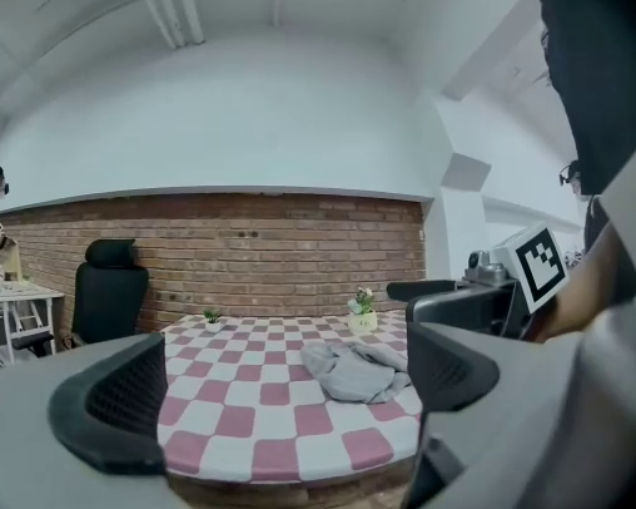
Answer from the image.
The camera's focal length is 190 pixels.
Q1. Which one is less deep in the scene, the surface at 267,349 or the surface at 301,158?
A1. surface at 267,349

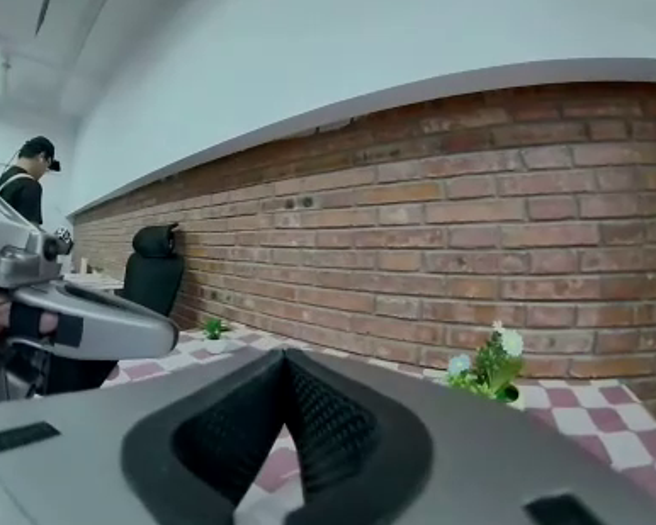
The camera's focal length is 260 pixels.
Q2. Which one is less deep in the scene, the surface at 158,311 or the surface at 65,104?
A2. surface at 158,311

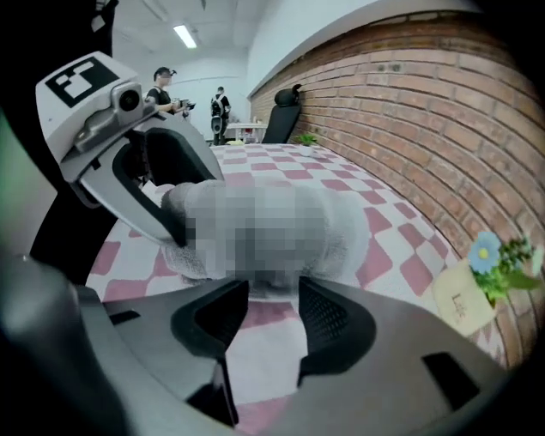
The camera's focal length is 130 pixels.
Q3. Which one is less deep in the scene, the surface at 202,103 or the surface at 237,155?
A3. surface at 237,155

